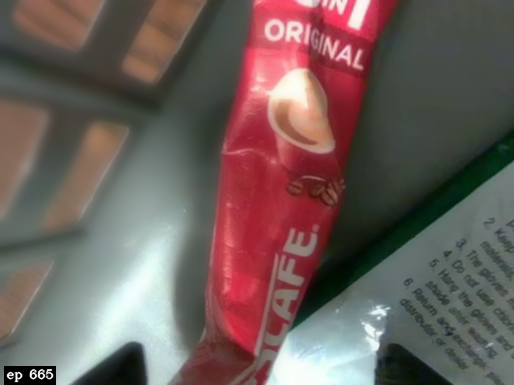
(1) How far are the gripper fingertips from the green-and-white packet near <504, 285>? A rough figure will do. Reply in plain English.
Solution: Close to 2 inches.
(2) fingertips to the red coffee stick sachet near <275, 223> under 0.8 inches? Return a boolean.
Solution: False
